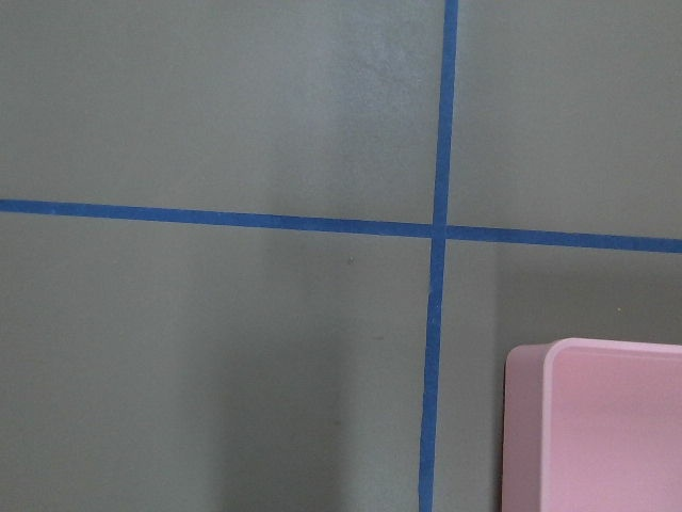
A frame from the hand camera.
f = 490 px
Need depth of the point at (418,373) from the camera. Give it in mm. 342 mm
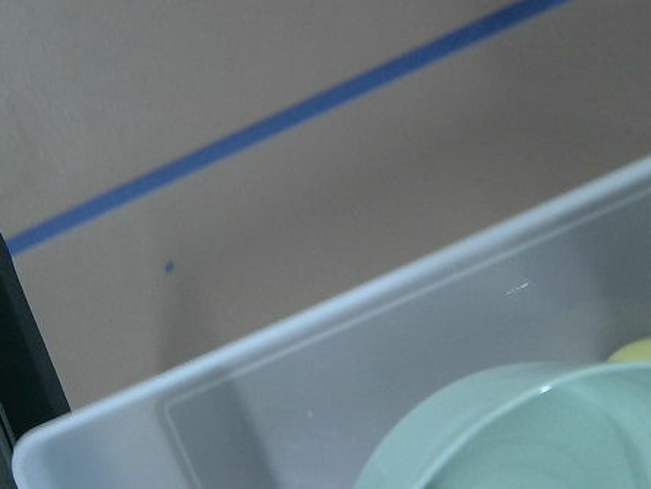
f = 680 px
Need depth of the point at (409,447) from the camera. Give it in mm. 175 mm
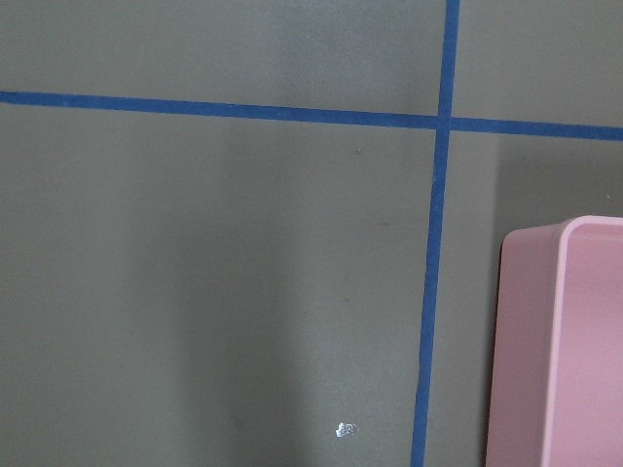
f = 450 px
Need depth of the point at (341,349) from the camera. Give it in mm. 344 mm
